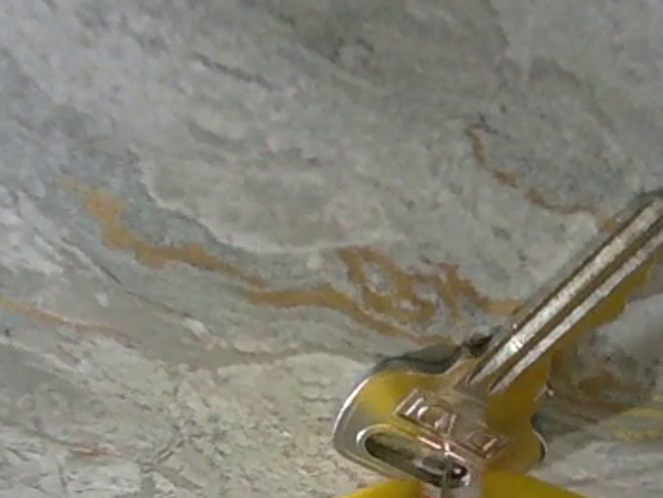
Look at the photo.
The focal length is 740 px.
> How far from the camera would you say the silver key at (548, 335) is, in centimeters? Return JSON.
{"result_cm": 8.0}
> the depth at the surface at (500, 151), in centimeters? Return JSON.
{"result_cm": 6.7}
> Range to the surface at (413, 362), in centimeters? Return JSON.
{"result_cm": 8.7}
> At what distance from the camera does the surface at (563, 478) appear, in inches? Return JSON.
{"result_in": 3.8}
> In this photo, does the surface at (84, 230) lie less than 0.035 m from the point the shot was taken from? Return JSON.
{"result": false}
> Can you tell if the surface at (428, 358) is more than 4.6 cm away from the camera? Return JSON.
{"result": true}
